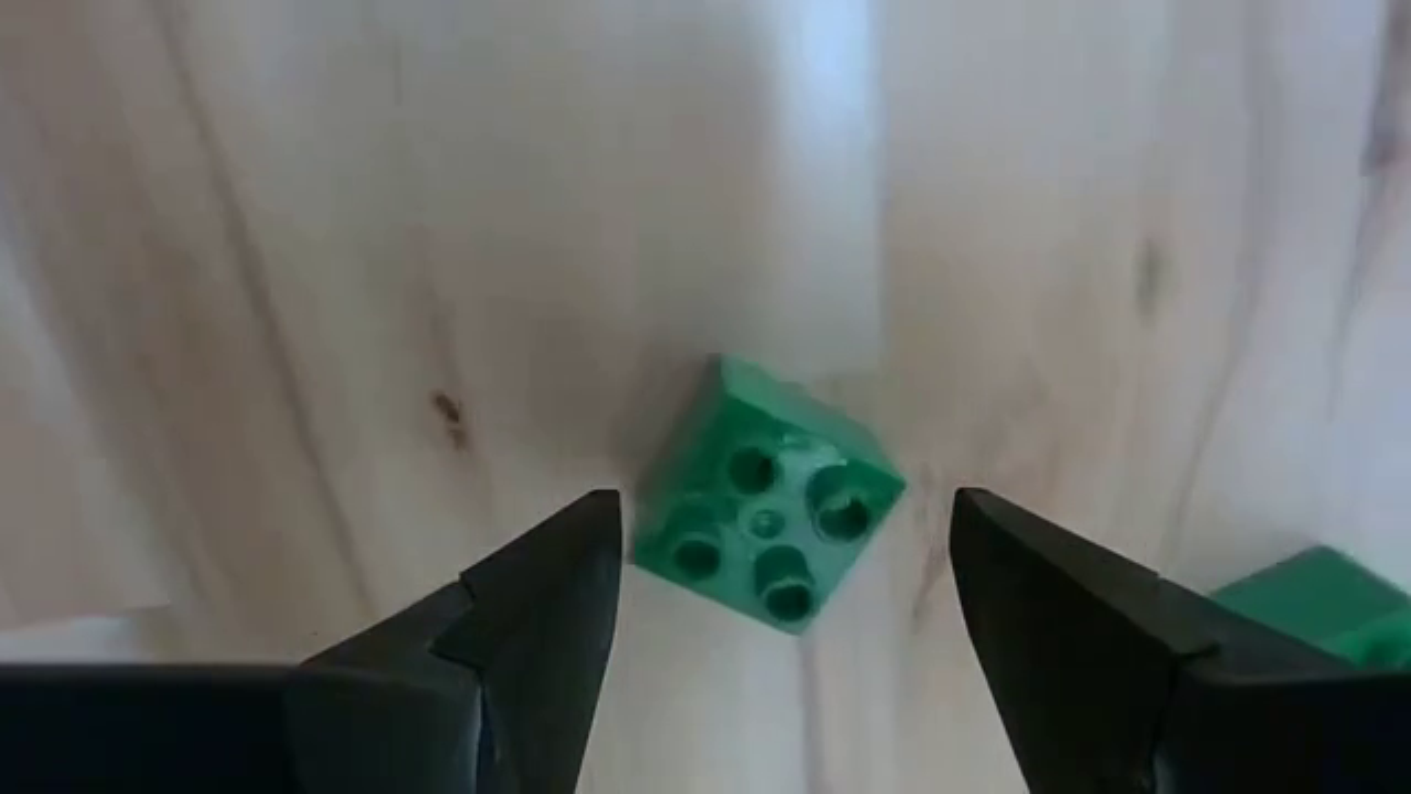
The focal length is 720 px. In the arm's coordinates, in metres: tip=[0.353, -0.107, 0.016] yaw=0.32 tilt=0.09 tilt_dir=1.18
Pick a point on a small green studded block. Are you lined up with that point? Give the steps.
Small green studded block: at (766, 526)
Going straight down, the gripper lands at: (782, 521)
Gap right in the image ≈ -0.002 m
Gap up in the image ≈ 0.000 m
Image right, in the arm's axes = (cos(yaw), sin(yaw)) = (cos(0.32), sin(0.32)) = (0.949, 0.315)
Image up, in the arm's axes = (-sin(yaw), cos(yaw)) = (-0.315, 0.949)
Move = gap right × image right + gap up × image up = -0.002 × (0.949, 0.315) + 0.000 × (-0.315, 0.949) = (-0.002, -0.001) m
New position = tip + move = (0.353, -0.107) + (-0.002, -0.001) = (0.351, -0.108) m
Distance to move = √((-0.002)² + (-0.001)²) = 0.002 m
Lined up (within 0.02 m)? 0.002 < 0.02, so yes
